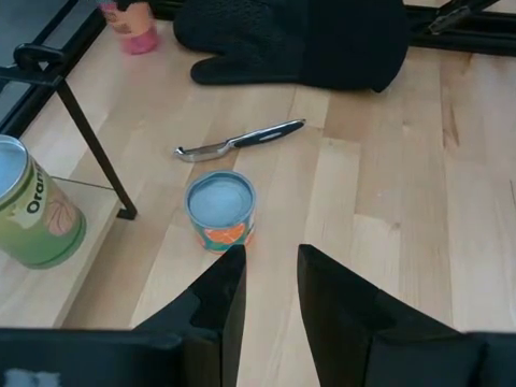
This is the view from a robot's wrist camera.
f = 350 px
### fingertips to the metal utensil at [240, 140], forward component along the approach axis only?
31.5 centimetres

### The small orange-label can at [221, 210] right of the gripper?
nope

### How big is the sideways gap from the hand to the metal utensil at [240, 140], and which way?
left by 0.8 centimetres

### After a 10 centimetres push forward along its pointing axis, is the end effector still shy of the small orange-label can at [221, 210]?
yep

